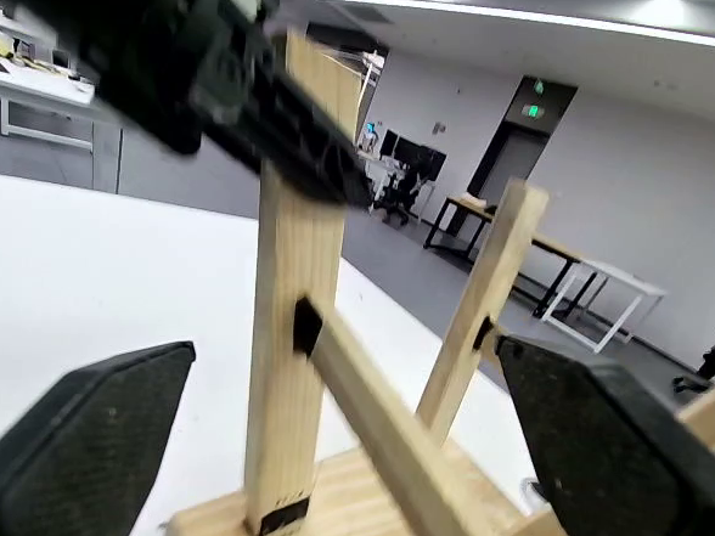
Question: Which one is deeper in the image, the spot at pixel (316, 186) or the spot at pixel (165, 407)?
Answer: The spot at pixel (316, 186), I'd say.

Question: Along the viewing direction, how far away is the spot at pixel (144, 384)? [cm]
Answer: 7.4 cm from the camera.

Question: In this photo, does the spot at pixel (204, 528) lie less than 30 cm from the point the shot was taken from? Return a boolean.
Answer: True

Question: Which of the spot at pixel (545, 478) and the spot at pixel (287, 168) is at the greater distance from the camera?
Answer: It would be the spot at pixel (287, 168).

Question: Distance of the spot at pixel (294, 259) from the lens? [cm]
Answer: 14.5 cm from the camera.

